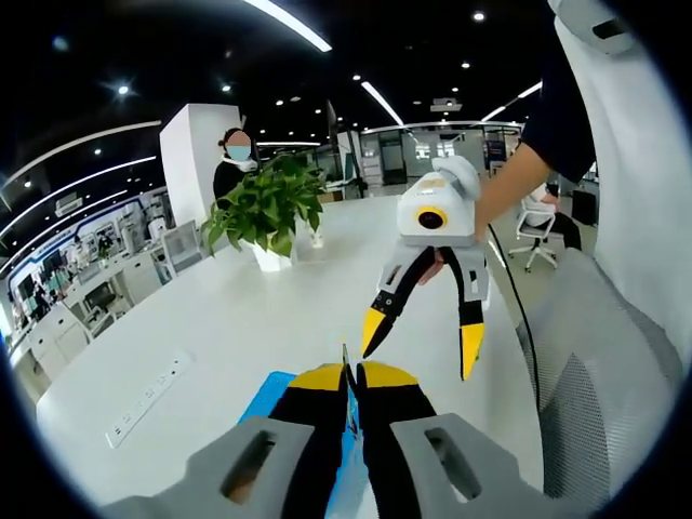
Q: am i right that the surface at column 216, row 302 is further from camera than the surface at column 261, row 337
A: Yep
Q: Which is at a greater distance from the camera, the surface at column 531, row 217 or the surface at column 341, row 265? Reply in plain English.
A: Between the surface at column 531, row 217 and the surface at column 341, row 265, the object deeper in the scene is the surface at column 531, row 217.
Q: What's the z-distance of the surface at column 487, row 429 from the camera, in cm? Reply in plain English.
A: The photo places the surface at column 487, row 429 at a depth of 17.0 cm.
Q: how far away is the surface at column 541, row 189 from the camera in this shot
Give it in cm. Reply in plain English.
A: The camera's distance to the surface at column 541, row 189 comes out to 138.4 cm.
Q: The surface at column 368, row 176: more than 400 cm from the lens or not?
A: Yep
